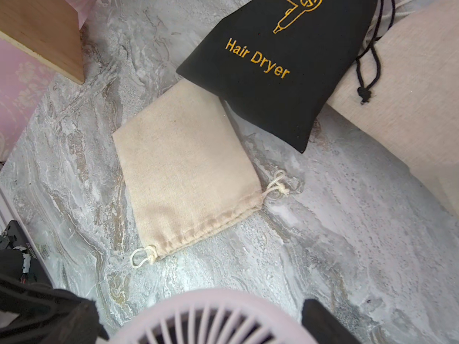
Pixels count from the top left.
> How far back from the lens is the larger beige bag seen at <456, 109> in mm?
~213 mm
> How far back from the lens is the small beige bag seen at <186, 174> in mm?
~395 mm
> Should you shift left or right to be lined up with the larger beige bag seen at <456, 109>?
right
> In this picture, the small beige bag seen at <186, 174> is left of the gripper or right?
left
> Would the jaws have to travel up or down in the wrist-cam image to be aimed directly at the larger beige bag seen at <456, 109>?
up
